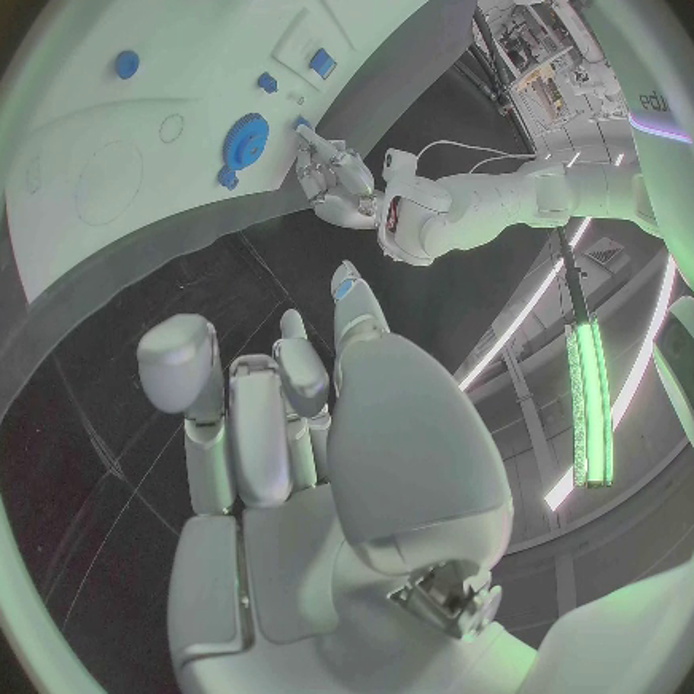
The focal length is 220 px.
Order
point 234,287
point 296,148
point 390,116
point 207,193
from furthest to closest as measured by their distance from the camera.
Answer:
point 234,287 → point 390,116 → point 296,148 → point 207,193

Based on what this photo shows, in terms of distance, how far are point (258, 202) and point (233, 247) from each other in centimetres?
49.4

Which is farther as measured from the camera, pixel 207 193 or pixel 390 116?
pixel 390 116

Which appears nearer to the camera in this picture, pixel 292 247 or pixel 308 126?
pixel 308 126

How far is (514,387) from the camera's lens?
216.7 cm

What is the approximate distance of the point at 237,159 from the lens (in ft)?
0.66

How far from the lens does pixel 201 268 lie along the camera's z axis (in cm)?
66.2

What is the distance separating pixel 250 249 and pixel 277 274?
14.7 cm

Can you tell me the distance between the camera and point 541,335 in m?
2.36

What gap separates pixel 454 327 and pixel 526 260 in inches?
27.75

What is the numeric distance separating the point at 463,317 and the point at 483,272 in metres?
0.26

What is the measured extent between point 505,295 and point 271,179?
147.7 cm

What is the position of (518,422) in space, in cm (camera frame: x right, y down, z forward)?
(221.4, 77.4, 217.8)

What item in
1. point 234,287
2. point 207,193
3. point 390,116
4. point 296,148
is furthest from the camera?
point 234,287

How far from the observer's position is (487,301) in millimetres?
1204

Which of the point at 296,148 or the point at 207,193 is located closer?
the point at 207,193

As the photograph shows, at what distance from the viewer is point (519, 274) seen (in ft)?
3.81

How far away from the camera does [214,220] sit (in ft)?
0.91

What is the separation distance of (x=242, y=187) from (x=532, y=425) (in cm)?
273.6

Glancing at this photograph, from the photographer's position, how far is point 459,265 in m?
1.12

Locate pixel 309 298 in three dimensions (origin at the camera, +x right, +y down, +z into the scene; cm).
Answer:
(-17.1, -17.8, 96.9)

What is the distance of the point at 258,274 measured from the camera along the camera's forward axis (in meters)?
0.85

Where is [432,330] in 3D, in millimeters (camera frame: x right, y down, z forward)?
(508, -82, 1220)
